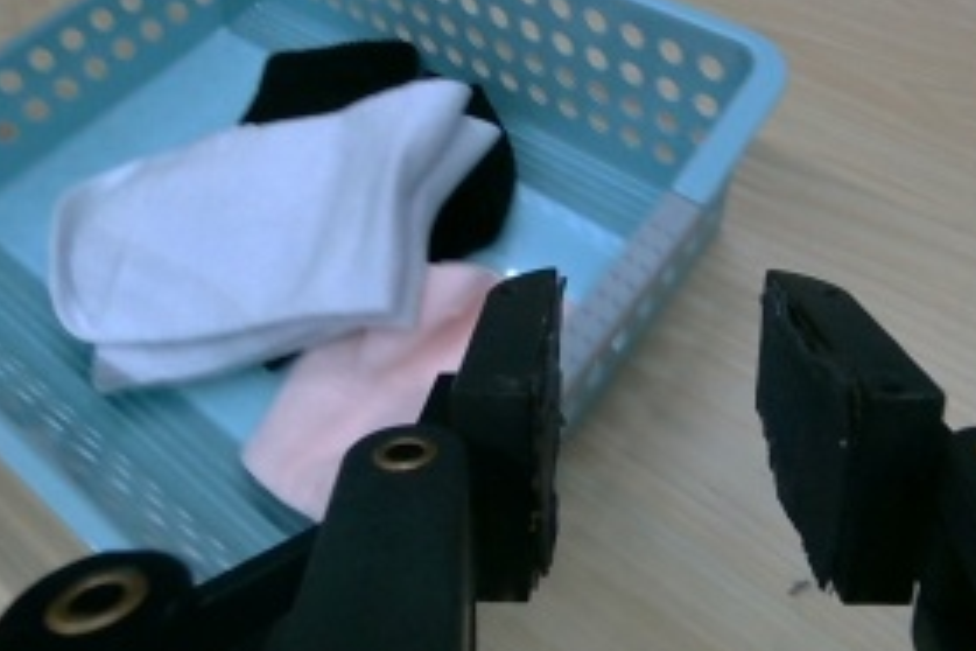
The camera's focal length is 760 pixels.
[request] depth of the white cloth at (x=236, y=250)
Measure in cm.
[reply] 26.4
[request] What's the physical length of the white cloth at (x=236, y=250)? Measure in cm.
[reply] 13.7
